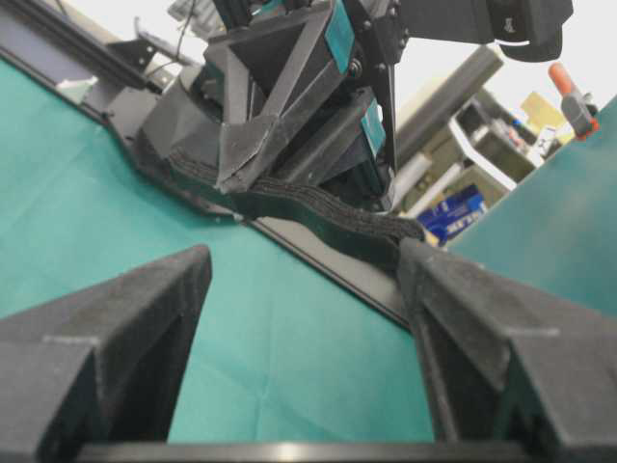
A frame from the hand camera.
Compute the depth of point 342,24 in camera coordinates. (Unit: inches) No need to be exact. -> 9 in
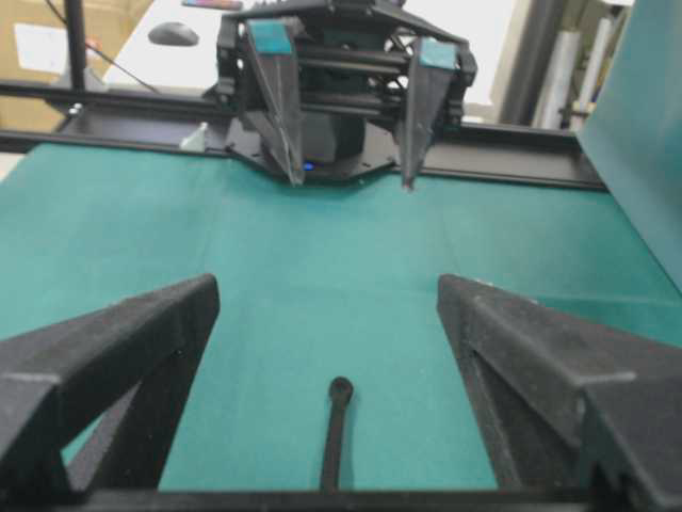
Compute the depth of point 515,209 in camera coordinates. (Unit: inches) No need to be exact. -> 32 in
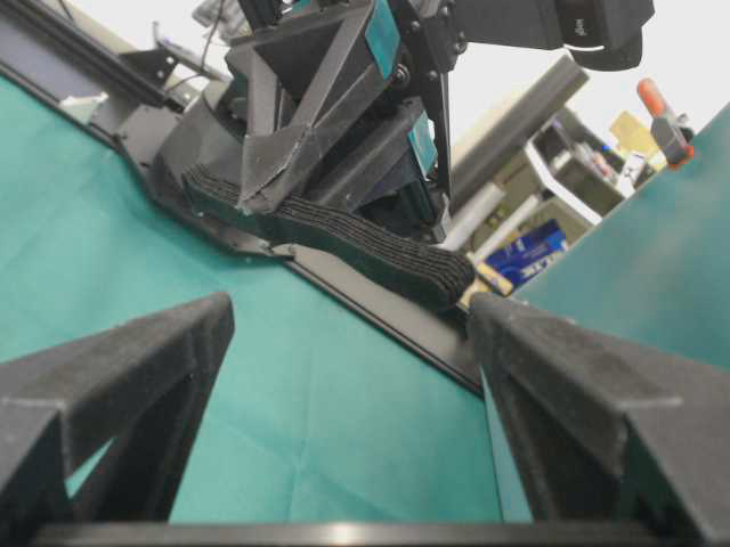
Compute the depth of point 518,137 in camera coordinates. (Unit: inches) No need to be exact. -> 129 in
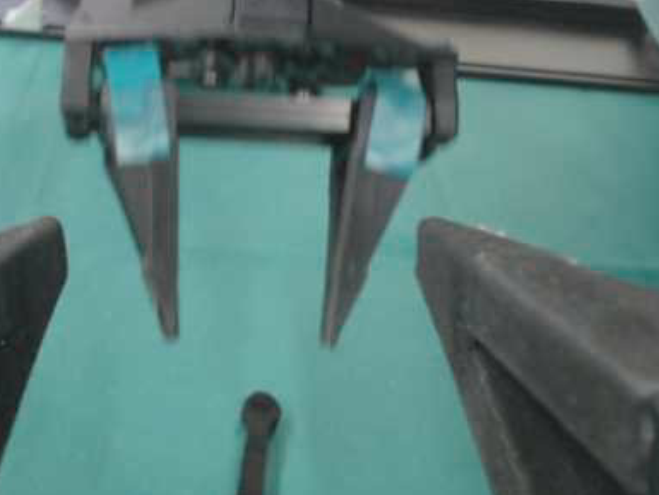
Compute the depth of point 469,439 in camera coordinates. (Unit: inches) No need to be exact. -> 21 in
